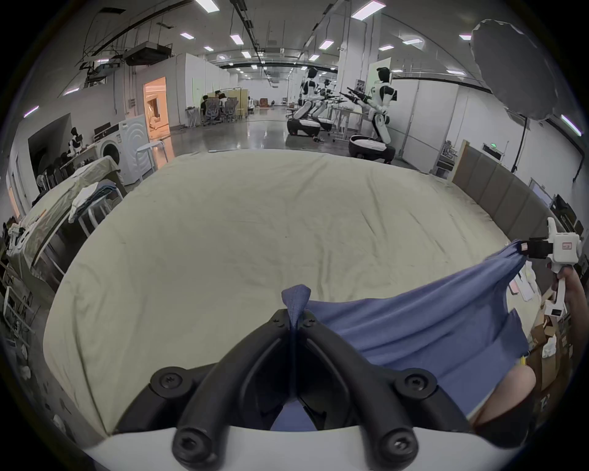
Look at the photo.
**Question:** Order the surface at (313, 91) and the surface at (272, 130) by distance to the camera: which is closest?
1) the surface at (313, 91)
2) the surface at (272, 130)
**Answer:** 1)

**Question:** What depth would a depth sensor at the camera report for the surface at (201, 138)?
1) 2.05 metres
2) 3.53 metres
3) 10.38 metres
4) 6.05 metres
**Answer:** 2)

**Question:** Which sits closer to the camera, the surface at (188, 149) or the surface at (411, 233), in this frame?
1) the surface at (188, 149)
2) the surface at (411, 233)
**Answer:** 2)

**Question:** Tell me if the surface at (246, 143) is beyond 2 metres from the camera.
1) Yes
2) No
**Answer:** 1)

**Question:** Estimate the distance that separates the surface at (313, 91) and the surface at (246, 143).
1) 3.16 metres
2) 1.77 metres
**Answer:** 2)

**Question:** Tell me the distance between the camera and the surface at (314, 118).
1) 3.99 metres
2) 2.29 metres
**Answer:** 1)

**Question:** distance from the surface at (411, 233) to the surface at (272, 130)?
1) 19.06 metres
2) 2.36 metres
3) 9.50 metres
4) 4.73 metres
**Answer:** 4)

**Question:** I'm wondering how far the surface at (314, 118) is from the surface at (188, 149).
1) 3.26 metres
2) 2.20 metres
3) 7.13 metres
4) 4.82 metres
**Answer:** 1)

